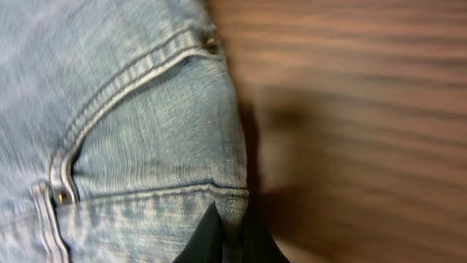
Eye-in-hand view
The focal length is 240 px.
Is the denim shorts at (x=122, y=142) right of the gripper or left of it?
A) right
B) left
B)
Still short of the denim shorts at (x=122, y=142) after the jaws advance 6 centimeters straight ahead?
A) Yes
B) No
B)
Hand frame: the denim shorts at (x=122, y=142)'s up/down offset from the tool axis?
1.7 centimeters up
